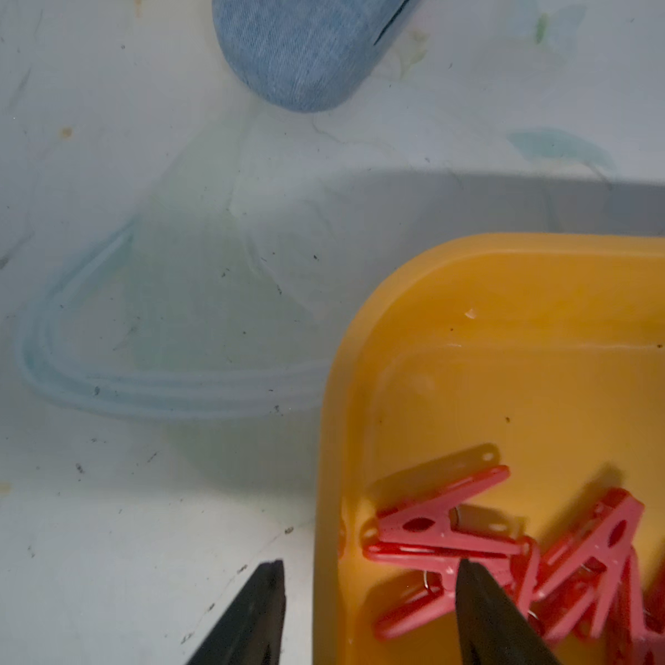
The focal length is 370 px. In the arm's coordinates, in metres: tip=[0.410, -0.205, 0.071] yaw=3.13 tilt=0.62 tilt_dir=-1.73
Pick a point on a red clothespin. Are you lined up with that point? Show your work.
Red clothespin: at (583, 564)
Going straight down, the gripper lands at: (357, 509)
Gap right in the picture ≈ 0.089 m
Gap up in the picture ≈ -0.021 m
Picture right, in the arm's axes = (cos(yaw), sin(yaw)) = (cos(3.13), sin(3.13)) = (-1.000, 0.012)
Picture up, in the arm's axes = (-sin(yaw), cos(yaw)) = (-0.012, -1.000)
Move = gap right × picture right + gap up × picture up = 0.089 × (-1.000, 0.012) + (-0.021) × (-0.012, -1.000) = (-0.089, 0.022) m
Target = tip + move = (0.410, -0.205) + (-0.089, 0.022) = (0.321, -0.183) m
Distance to move = √((-0.089)² + 0.022²) = 0.092 m
Lined up (within 0.02 m)? 0.092 ≥ 0.02, so no
